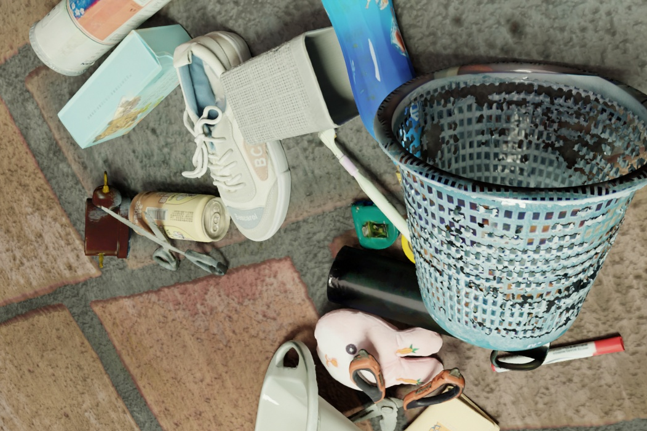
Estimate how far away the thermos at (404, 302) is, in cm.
62.1
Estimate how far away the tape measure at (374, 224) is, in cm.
63.3
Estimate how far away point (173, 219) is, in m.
0.68
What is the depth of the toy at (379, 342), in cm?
68.6
